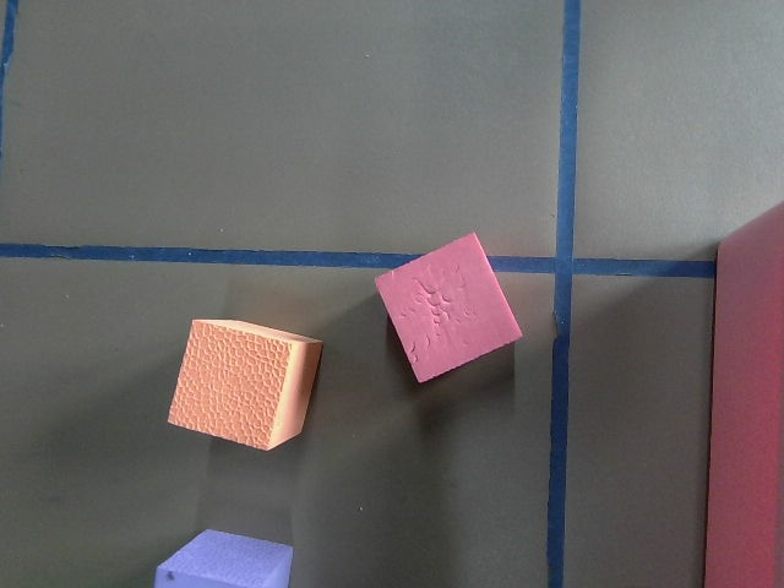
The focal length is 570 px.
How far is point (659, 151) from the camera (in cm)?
34.3
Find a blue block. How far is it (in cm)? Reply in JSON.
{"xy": [218, 560], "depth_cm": 32.8}
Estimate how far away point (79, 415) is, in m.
0.384
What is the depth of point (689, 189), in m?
0.339
